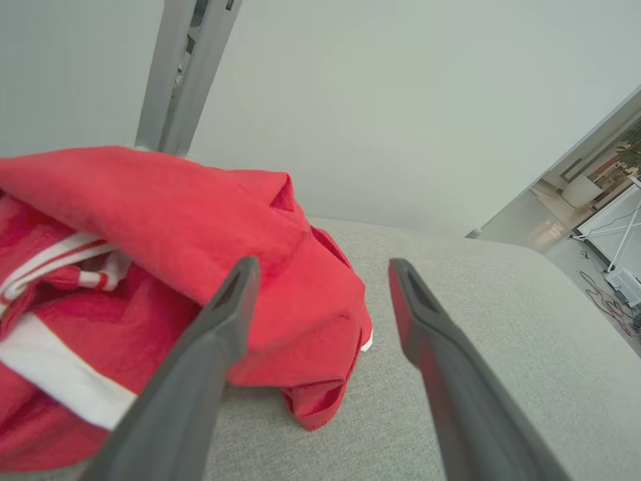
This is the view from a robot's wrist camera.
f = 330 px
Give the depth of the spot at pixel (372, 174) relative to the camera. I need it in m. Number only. 0.739
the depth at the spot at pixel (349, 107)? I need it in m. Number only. 0.585
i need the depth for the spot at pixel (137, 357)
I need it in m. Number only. 0.128
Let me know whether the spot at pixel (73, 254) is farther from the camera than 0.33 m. no
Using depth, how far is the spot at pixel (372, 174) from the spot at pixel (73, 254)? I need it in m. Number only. 0.659
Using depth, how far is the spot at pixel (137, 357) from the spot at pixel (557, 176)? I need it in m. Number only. 5.340
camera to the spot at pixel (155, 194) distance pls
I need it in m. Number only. 0.143
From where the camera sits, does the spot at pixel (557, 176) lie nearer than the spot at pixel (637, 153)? no
